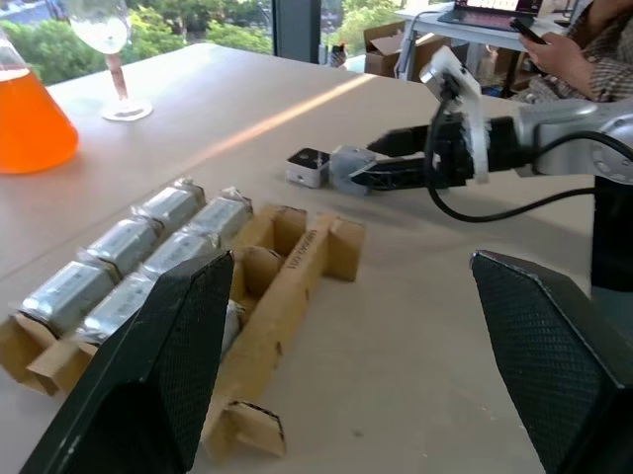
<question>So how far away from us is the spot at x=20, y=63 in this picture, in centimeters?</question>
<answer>Maybe 36.5cm.</answer>
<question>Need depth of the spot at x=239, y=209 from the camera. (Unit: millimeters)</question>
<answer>Its depth is about 282mm.</answer>
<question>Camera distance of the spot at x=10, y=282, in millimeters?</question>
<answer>Close to 278mm.</answer>
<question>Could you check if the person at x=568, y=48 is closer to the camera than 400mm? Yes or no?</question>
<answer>no</answer>
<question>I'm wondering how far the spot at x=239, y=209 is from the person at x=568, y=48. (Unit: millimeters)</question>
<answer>961mm</answer>
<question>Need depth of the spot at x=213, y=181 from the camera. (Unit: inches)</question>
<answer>Roughly 15.6in.</answer>
